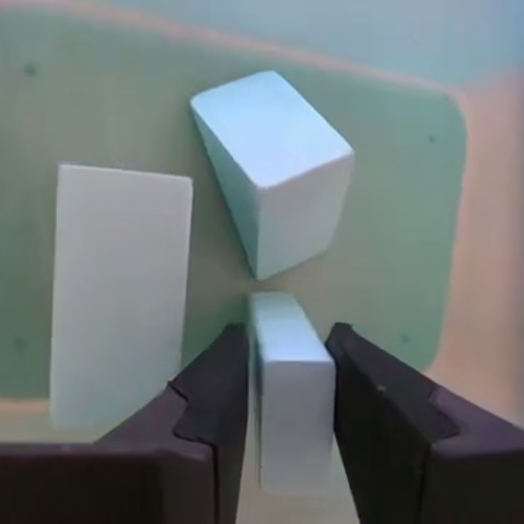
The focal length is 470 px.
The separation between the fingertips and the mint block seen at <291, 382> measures 2.1 cm.
